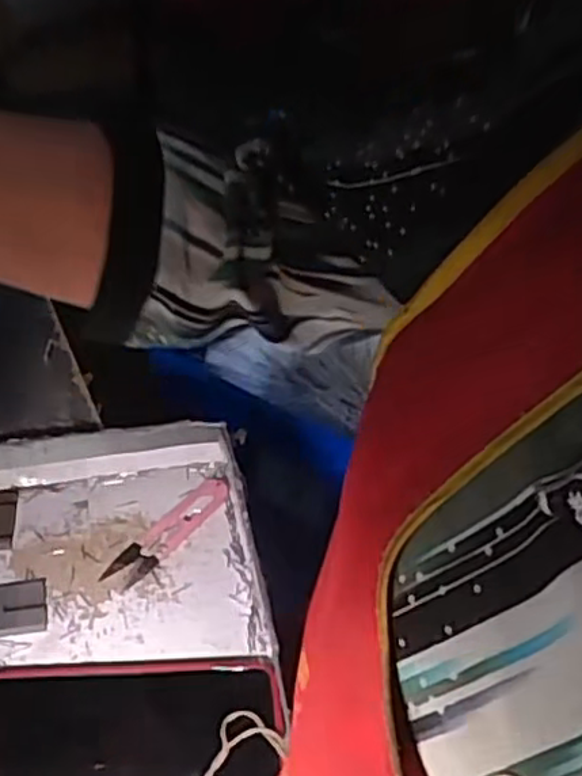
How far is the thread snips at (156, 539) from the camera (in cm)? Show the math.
Endpoints: (102, 582), (222, 478)
Real span: about 10.0 cm
Span in pixels = sqrt((222 - 102)^2 + (582 - 478)^2) = 159 px
Focal length: about 840 px
Depth = focal length * real span / span in pixels = 840 * 10.0 / 159 = 52.8 cm
